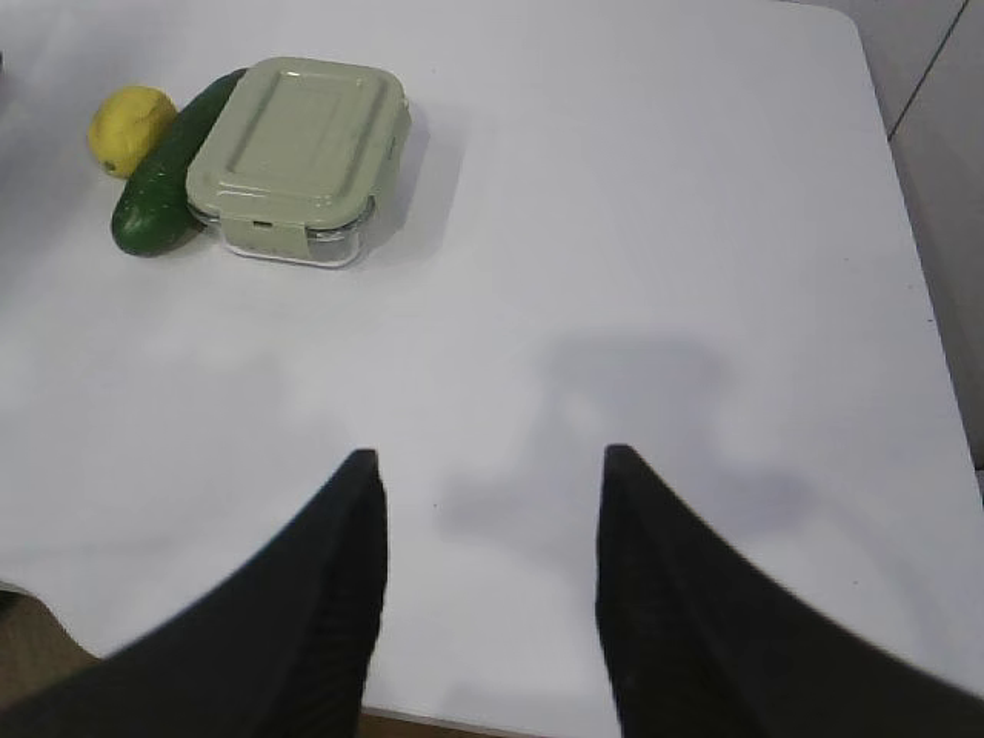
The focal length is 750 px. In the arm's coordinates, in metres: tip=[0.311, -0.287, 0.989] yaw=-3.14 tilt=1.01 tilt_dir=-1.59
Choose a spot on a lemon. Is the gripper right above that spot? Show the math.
Lemon: pixel (134, 116)
Going straight down, the gripper lands at: (459, 709)
Offset right in the image ≈ -0.201 m
Offset up in the image ≈ 0.331 m
Image right, in the arm's axes = (cos(yaw), sin(yaw)) = (cos(-3.14), sin(-3.14)) = (-1.000, -0.002)
Image up, in the arm's axes = (-sin(yaw), cos(yaw)) = (0.002, -1.000)
Move = offset right × image right + offset up × image up = -0.201 × (-1.000, -0.002) + 0.331 × (0.002, -1.000) = (0.202, -0.331) m
New position = tip + move = (0.311, -0.287) + (0.202, -0.331) = (0.513, -0.618) m
Length of the move = √(0.202² + (-0.331)²) = 0.388 m
Lined up (within 0.02 m)? 0.388 ≥ 0.02, so no
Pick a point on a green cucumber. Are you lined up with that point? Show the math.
Green cucumber: pixel (151, 219)
Going straight down, the gripper lands at: (459, 709)
Offset right in the image ≈ -0.177 m
Offset up in the image ≈ 0.254 m
Image right, in the arm's axes = (cos(yaw), sin(yaw)) = (cos(-3.14), sin(-3.14)) = (-1.000, -0.002)
Image up, in the arm's axes = (-sin(yaw), cos(yaw)) = (0.002, -1.000)
Move = offset right × image right + offset up × image up = -0.177 × (-1.000, -0.002) + 0.254 × (0.002, -1.000) = (0.178, -0.254) m
New position = tip + move = (0.311, -0.287) + (0.178, -0.254) = (0.489, -0.541) m
Length of the move = √(0.178² + (-0.254)²) = 0.310 m
Lined up (within 0.02 m)? 0.310 ≥ 0.02, so no
